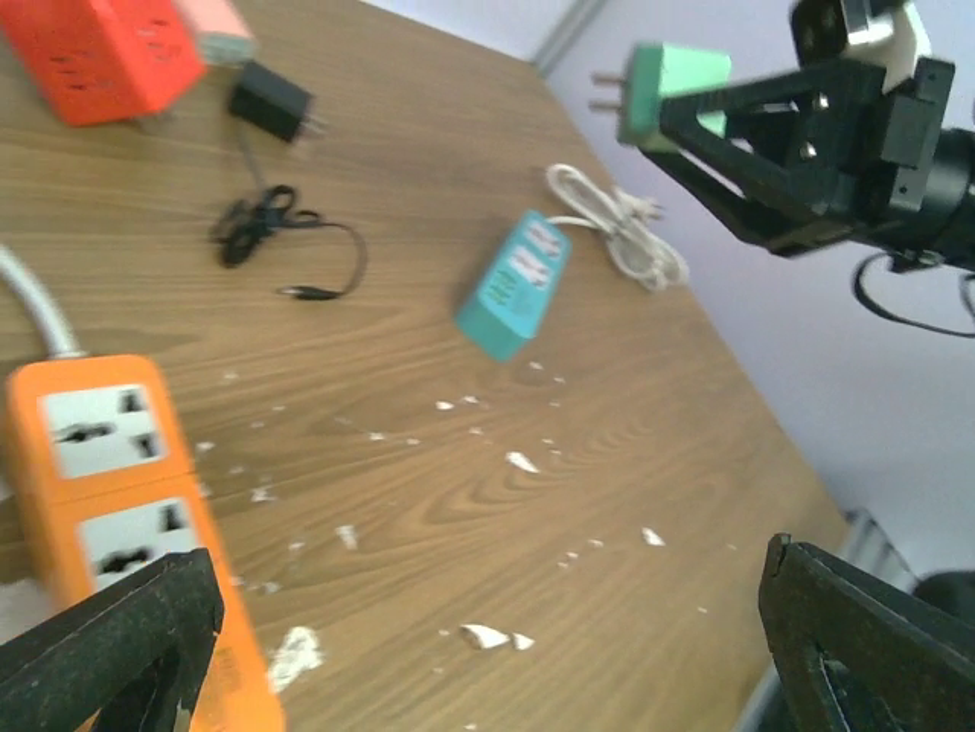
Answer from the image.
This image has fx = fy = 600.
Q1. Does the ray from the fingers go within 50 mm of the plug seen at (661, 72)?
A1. No.

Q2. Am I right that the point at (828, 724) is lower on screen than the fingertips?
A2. Yes.

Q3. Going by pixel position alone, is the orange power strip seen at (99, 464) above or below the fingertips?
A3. Above.

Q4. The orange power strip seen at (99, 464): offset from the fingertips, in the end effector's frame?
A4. 138 mm left, then 48 mm down, then 105 mm forward.

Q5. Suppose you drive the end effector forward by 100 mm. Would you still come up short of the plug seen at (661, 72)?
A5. Yes.

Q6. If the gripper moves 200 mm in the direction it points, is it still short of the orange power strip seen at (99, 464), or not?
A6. No.

